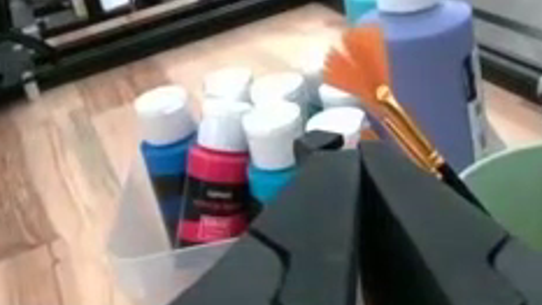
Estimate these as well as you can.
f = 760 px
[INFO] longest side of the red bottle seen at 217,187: 66 millimetres
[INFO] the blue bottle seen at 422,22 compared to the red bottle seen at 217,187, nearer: the blue bottle
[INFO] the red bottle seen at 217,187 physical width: 29 millimetres
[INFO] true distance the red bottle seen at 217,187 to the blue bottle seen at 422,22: 129 millimetres
